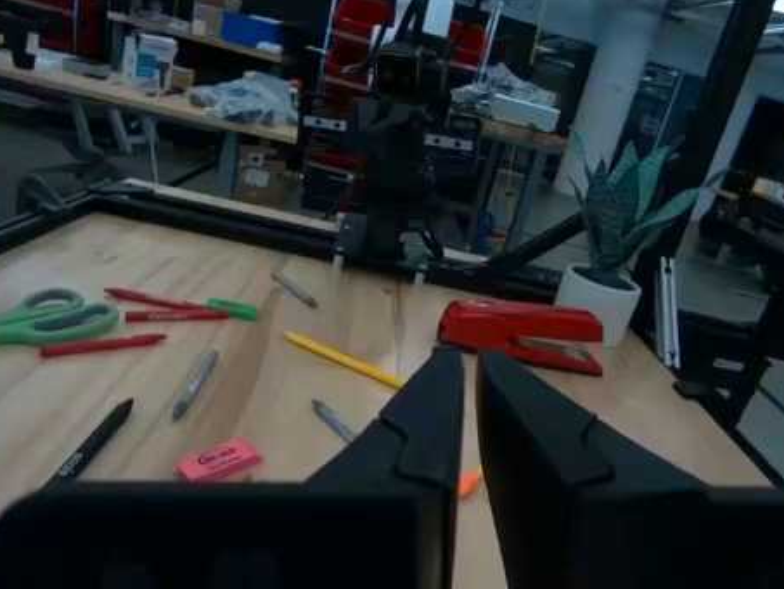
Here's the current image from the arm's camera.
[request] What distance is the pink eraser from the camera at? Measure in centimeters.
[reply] 33.4 cm.
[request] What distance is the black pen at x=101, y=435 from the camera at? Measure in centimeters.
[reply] 33.5 cm.
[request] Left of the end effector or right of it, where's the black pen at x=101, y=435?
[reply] Left.
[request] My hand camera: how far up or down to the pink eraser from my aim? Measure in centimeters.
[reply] Down: 16.1 cm.
